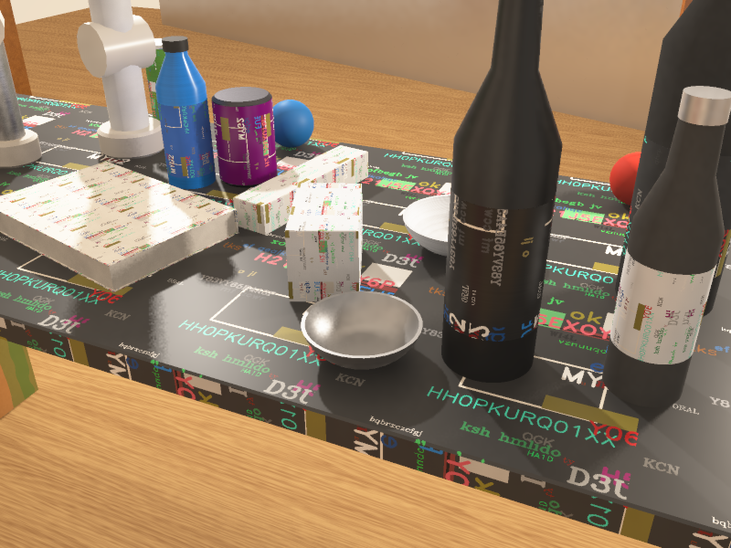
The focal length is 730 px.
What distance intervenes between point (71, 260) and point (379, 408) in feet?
1.226

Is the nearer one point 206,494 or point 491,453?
point 491,453

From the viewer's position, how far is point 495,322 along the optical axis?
0.549m

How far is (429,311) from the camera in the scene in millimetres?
668

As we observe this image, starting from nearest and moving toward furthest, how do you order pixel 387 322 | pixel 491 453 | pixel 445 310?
pixel 491 453
pixel 445 310
pixel 387 322

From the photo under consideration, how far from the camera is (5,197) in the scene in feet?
2.701

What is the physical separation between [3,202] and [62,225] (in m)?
0.105

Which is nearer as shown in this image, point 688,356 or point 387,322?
point 688,356

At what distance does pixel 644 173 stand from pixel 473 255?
20.0 centimetres

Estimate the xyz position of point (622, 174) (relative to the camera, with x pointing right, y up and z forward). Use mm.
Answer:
(297, 114, 842)

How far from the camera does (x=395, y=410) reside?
54.8 centimetres

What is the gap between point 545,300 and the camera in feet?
2.243

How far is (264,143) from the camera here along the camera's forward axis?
2.959 ft

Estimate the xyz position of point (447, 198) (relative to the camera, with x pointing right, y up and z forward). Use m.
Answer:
(0.091, 0.084, 0.815)

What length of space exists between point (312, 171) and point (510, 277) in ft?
1.325

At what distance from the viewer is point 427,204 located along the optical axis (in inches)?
31.80

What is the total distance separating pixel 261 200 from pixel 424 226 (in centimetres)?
18.0

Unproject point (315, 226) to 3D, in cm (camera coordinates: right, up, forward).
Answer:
(-4.5, 4.2, 65.3)

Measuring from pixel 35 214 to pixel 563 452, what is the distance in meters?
0.596

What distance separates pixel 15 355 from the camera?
165.0 centimetres

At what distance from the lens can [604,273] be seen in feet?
2.390

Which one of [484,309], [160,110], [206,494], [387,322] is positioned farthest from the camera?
[206,494]
